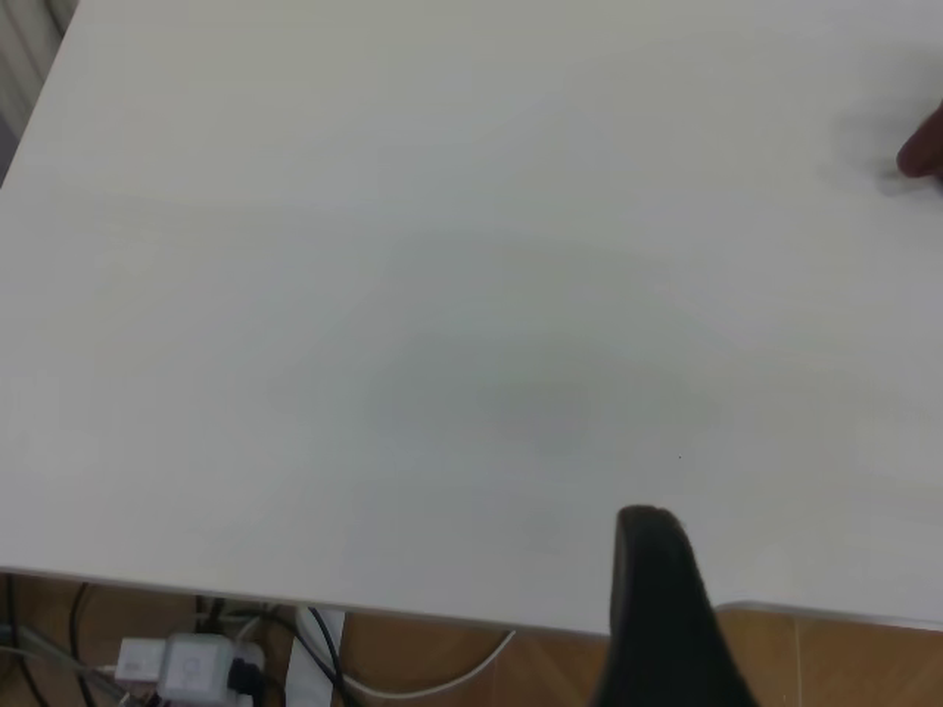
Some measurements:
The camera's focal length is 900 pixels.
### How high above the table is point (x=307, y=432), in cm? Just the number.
0.0

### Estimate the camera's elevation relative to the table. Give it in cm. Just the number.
46.8

